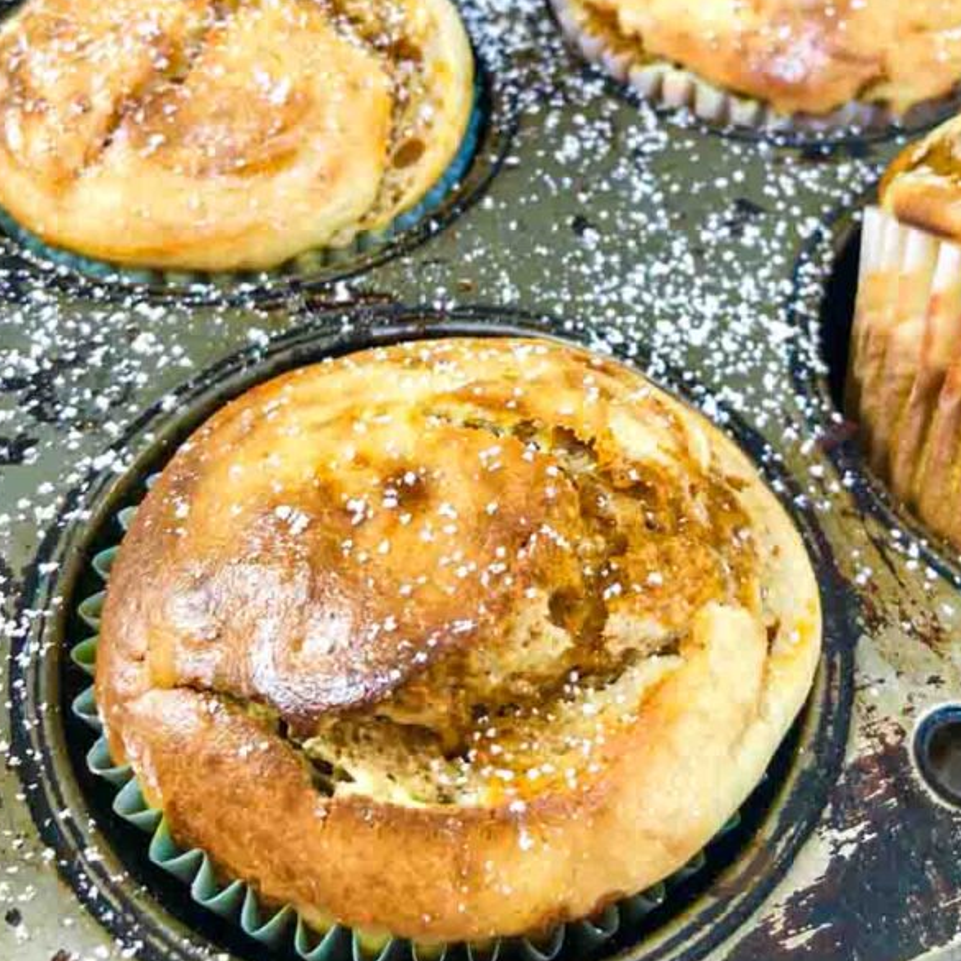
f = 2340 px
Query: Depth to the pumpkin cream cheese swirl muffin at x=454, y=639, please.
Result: Measured from the camera, the pumpkin cream cheese swirl muffin at x=454, y=639 is 23.0 centimeters away.
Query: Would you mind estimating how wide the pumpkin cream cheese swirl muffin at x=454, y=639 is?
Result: The pumpkin cream cheese swirl muffin at x=454, y=639 is approximately 7.2 centimeters in width.
